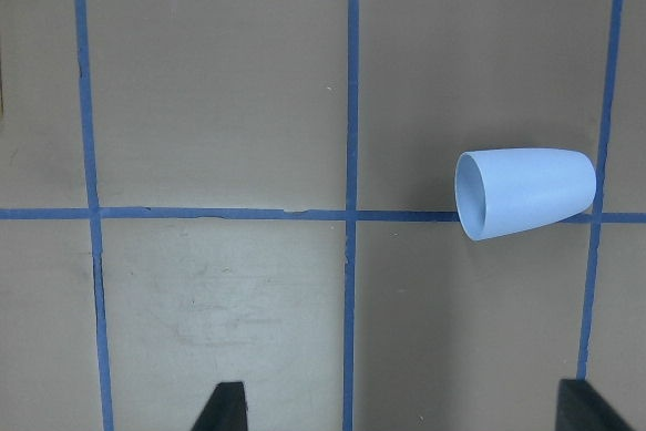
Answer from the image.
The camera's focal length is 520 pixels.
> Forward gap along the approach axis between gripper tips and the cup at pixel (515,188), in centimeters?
28.3 cm
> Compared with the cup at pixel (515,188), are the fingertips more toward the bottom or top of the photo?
bottom
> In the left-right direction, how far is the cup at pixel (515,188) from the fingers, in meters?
0.107 m right
